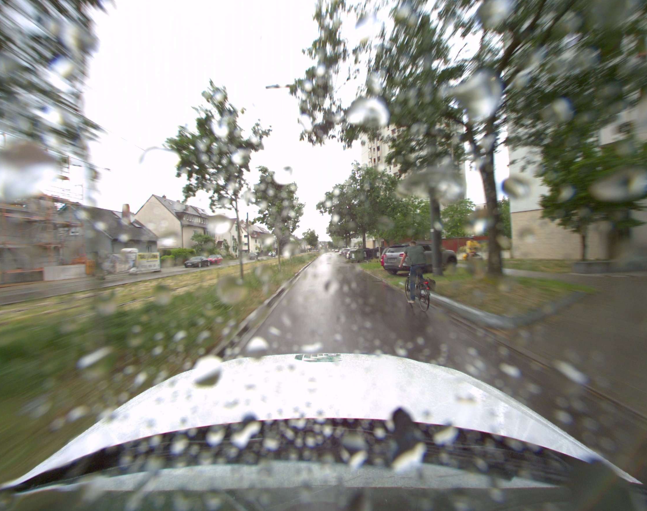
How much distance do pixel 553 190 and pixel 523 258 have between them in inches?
261

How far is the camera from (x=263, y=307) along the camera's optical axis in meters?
7.26

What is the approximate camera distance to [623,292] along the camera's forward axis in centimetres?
697

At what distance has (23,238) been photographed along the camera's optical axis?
22541 millimetres

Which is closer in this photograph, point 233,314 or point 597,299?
point 233,314

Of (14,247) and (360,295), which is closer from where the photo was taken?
(360,295)

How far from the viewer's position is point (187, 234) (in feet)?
162

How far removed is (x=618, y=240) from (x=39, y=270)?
38438mm

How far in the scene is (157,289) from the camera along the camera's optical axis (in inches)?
498

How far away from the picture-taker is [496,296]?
6.43m

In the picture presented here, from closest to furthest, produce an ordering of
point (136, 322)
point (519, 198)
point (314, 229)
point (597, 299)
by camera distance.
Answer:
point (136, 322) → point (597, 299) → point (519, 198) → point (314, 229)

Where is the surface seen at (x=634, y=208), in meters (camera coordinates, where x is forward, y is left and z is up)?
(12.04, -12.76, 1.93)

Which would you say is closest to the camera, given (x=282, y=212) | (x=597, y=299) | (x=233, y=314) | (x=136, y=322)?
(x=136, y=322)

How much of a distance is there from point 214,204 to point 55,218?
27.8 metres

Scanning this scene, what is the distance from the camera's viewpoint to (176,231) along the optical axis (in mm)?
46800

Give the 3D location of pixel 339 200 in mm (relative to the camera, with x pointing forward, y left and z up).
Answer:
(28222, -1568, 5480)

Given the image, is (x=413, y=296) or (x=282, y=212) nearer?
(x=413, y=296)

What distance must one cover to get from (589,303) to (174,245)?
2036 inches

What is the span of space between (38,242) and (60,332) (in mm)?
29413

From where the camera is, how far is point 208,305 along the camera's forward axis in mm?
6351

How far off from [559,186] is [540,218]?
4.81 m

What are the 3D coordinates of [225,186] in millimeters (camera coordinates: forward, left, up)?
(8452, 3030, 2087)

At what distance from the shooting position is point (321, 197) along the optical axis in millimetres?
31882
